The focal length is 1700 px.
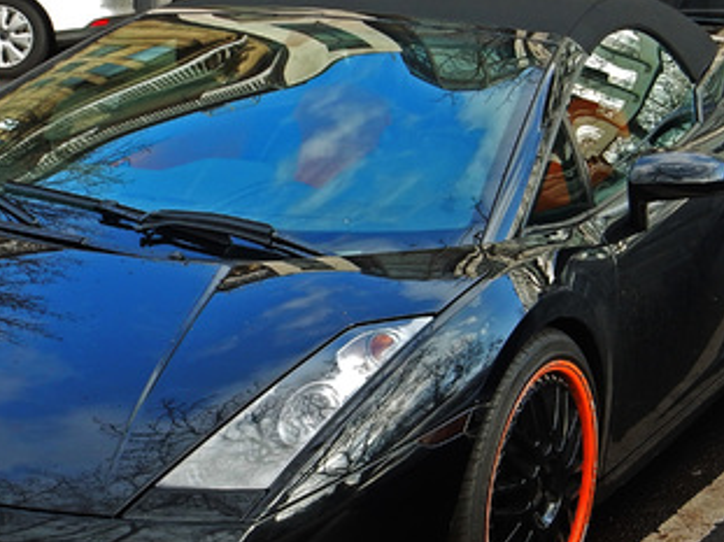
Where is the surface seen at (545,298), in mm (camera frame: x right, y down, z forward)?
(377, 57, 3482)

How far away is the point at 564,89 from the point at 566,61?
115 mm

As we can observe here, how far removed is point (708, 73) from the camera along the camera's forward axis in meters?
4.85

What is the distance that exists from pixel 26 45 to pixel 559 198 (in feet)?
31.3

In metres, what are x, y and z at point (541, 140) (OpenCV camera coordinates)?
(0.41, -0.29, 3.85)

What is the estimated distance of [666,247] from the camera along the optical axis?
13.3 feet

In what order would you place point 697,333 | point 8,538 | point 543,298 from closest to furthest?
point 8,538, point 543,298, point 697,333

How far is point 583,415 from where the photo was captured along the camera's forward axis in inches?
144

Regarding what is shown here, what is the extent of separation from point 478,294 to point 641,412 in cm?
82

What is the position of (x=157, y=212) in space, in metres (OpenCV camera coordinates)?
(-0.44, -0.13, 3.68)

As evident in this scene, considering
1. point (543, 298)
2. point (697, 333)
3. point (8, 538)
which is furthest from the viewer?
point (697, 333)

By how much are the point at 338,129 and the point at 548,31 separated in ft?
2.24

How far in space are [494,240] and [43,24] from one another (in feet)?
31.9

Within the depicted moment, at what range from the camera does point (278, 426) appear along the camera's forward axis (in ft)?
9.87

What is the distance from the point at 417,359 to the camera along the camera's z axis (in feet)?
10.4

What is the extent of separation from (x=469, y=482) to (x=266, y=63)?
4.61 feet

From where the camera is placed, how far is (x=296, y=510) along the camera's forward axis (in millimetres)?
2879

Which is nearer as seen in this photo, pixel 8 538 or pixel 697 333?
pixel 8 538

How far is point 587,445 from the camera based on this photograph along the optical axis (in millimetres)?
3686

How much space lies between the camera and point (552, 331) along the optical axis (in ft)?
11.6

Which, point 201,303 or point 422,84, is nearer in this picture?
point 201,303

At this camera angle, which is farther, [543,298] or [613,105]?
[613,105]

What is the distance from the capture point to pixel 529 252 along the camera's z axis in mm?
3574
